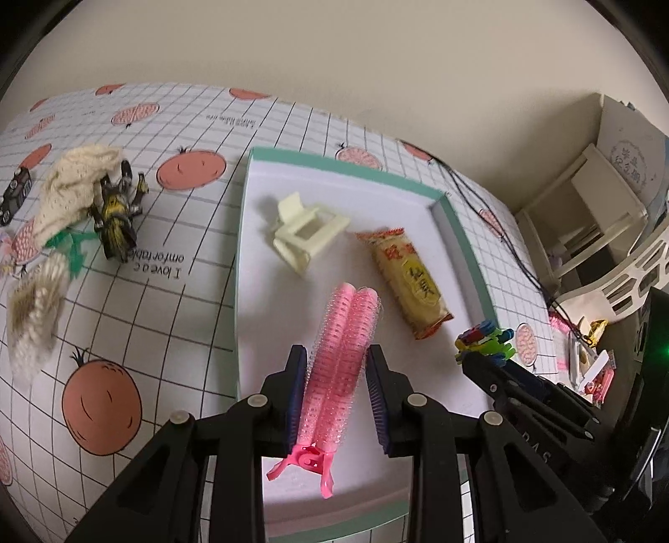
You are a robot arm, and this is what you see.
What distance is the spot at (x=503, y=275) from the camera at?
Answer: about 31.3cm
distance camera the spot at (x=400, y=255)
Answer: about 20.0cm
At what distance from the camera does the spot at (x=121, y=323) appear?
Answer: about 12.6cm
How much distance lies between the spot at (x=121, y=323) and the spot at (x=161, y=224), point to point?
Answer: about 8.4cm
